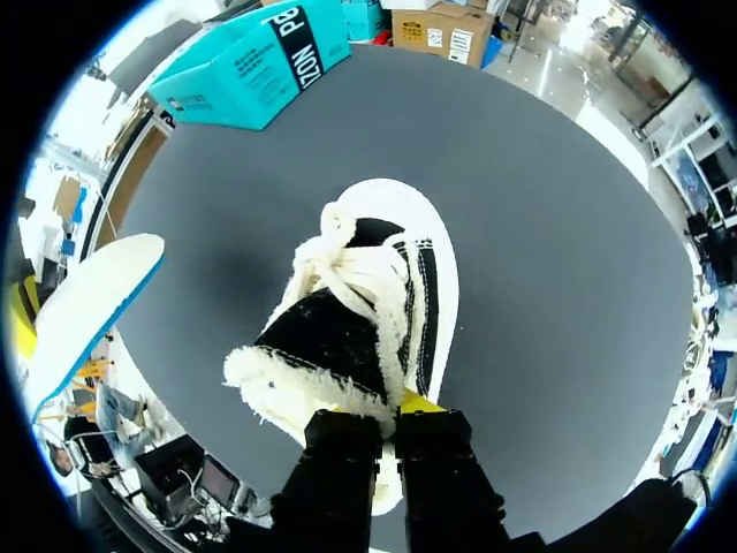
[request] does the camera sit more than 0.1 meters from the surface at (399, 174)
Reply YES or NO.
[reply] YES
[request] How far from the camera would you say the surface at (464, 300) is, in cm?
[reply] roughly 21.1 centimeters
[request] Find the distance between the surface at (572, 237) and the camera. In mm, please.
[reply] roughly 209 millimeters
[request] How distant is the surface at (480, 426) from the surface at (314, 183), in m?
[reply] roughly 0.301 meters
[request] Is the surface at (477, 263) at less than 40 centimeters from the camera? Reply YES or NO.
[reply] YES
